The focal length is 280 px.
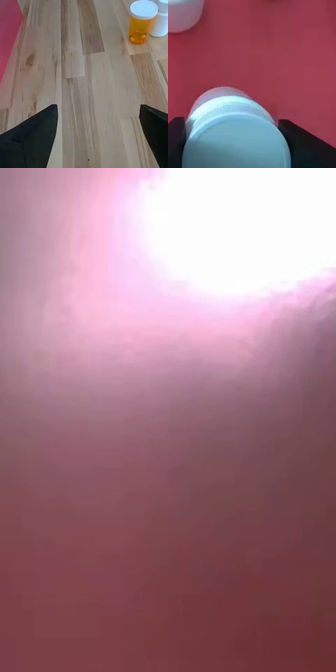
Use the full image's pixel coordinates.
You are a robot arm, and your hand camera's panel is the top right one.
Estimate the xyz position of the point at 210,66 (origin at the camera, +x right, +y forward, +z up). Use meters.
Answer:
(-0.029, 0.189, 0.012)

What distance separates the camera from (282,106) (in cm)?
19.8

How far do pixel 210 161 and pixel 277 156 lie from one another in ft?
0.07

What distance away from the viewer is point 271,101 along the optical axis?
7.74 inches

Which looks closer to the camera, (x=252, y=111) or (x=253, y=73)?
(x=252, y=111)

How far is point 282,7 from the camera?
0.21 m

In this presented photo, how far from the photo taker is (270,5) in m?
0.21

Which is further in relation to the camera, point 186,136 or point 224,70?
point 224,70

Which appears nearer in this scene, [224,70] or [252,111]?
[252,111]

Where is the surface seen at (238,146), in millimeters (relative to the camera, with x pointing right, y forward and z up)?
(-5, 88, -20)

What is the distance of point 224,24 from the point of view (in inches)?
7.73

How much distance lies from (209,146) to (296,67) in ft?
0.43

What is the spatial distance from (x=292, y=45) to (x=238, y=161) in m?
0.13

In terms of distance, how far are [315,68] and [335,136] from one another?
0.05 m

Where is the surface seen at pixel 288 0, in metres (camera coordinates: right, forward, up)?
(0.027, 0.211, 0.062)

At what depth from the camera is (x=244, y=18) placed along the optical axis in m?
0.20

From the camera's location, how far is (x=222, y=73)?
19.1 cm

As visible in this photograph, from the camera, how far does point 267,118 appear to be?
0.305ft

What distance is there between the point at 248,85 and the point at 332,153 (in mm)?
118

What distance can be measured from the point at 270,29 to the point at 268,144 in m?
0.13

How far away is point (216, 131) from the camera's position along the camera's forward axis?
0.284ft
